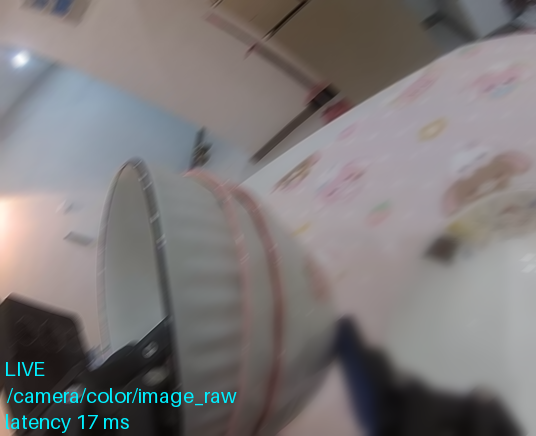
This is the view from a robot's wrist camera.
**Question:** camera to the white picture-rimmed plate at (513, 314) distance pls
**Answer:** 14.6 centimetres

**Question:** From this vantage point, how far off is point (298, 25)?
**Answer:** 92.6 centimetres

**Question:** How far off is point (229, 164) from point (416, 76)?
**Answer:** 238.9 centimetres

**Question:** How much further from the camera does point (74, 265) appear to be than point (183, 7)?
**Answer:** 81.8 centimetres

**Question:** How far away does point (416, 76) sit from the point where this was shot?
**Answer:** 31.7 centimetres

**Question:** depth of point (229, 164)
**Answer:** 262.3 centimetres

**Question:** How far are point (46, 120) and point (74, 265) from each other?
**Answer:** 163.3 centimetres

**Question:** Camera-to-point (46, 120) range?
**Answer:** 227.6 centimetres

